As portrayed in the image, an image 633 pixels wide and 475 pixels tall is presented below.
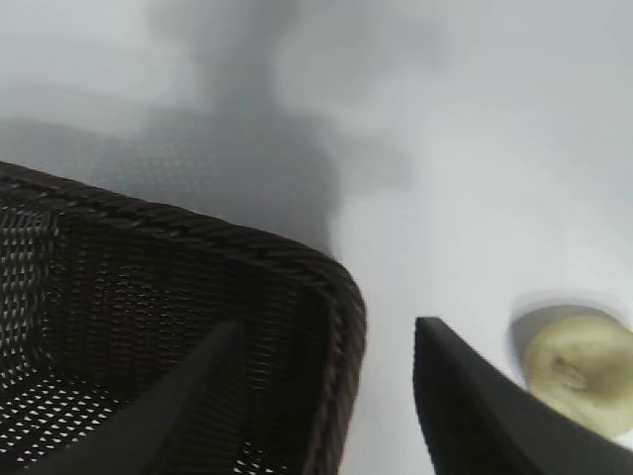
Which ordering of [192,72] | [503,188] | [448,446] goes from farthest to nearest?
[192,72]
[503,188]
[448,446]

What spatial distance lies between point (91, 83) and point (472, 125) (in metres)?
0.270

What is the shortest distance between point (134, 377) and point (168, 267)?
0.080 metres

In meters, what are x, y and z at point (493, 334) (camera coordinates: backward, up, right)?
(-0.297, -0.063, 0.101)

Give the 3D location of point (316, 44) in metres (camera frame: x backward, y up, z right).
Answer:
(-0.330, 0.118, -0.002)

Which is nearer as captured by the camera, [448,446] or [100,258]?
[448,446]

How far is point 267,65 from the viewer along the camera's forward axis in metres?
0.338

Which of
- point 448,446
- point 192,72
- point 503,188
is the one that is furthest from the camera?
point 192,72

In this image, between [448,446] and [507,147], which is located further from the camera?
[507,147]

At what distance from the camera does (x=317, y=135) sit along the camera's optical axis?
0.328 meters

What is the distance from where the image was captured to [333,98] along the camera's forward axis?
32.6cm

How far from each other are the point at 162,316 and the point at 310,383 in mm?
112

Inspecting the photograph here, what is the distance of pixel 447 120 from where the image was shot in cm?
30.7

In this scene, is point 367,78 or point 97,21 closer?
point 367,78

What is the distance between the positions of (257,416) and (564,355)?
0.186 meters

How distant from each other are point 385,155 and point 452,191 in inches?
1.83

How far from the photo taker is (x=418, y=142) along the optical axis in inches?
12.25

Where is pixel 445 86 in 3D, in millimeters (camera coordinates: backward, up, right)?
(-308, 85, 76)

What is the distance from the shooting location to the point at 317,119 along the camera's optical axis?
0.328 metres

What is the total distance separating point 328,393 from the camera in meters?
0.216

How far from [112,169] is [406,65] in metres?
0.217

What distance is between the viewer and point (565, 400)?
10.01 inches

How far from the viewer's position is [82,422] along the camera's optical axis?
336 mm
